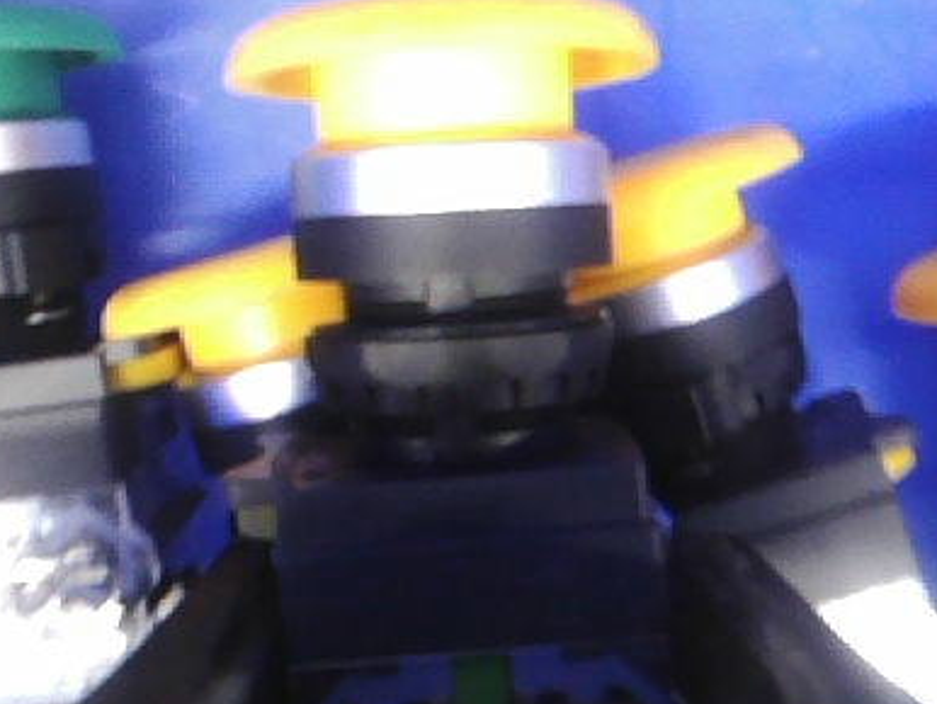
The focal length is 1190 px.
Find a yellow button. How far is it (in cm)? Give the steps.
Position in the image: (457, 61)
Edges: (226, 75), (655, 53)
Size in the image = sqrt((655 - 226)**2 + (75 - 53)**2) = 430 px
True size ~ 3.7 cm
Depth = focal length * true size / size in the image = 1190 * 3.7 / 430 = 10.2 cm
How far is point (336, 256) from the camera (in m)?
0.10
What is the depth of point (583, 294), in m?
0.13
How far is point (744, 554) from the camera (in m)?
0.11
